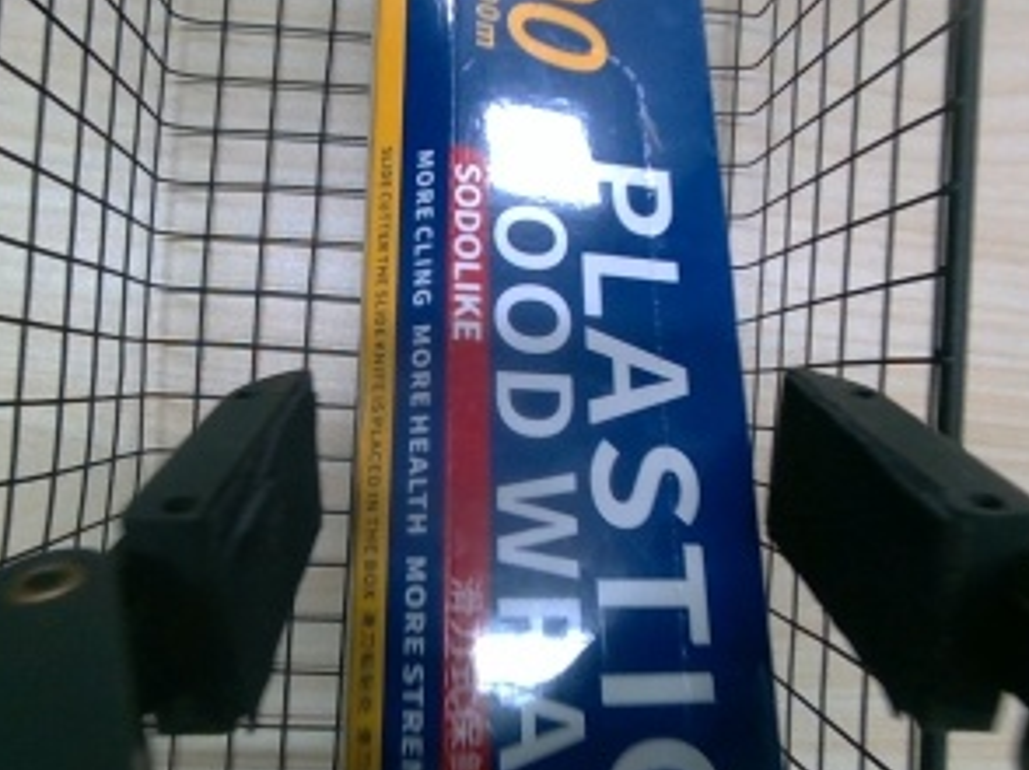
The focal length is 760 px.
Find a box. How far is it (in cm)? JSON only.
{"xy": [561, 663], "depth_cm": 7.3}
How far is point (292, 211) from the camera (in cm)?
18.3
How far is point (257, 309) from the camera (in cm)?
18.2
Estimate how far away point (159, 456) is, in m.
0.18
